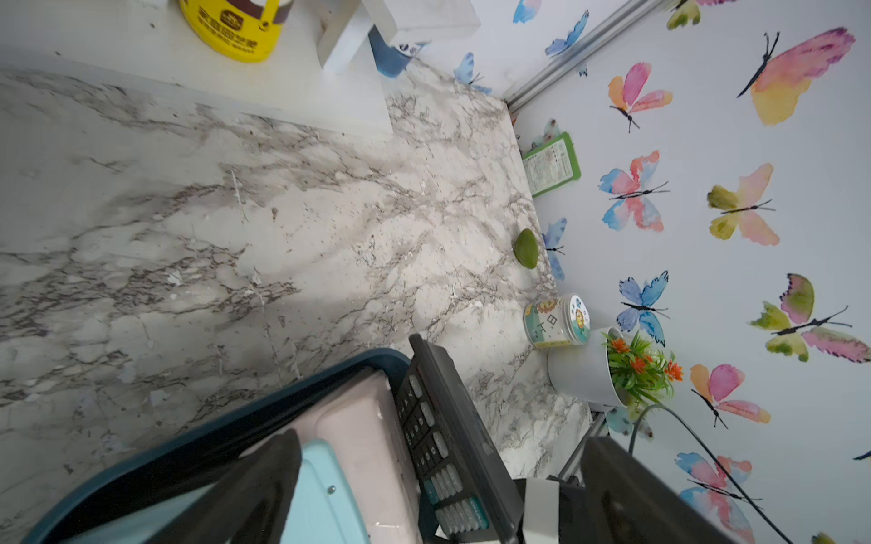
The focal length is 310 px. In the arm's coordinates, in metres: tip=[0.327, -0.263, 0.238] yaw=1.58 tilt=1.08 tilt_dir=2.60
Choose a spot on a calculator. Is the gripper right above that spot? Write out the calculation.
Calculator: pixel (467, 484)
Going straight down, the gripper lands at: (308, 433)
Gap right in the picture ≈ 0.080 m
Gap up in the picture ≈ -0.027 m
Picture right, in the arm's axes = (cos(yaw), sin(yaw)) = (cos(1.58), sin(1.58)) = (-0.009, 1.000)
Picture up, in the arm's axes = (-sin(yaw), cos(yaw)) = (-1.000, -0.009)
Move = gap right × picture right + gap up × picture up = 0.080 × (-0.009, 1.000) + (-0.027) × (-1.000, -0.009) = (0.026, 0.080) m
Target = tip + move = (0.327, -0.263) + (0.026, 0.080) = (0.353, -0.183) m
Distance to move = √(0.026² + 0.080²) = 0.084 m
Lined up (within 0.02 m)? 0.084 ≥ 0.02, so no
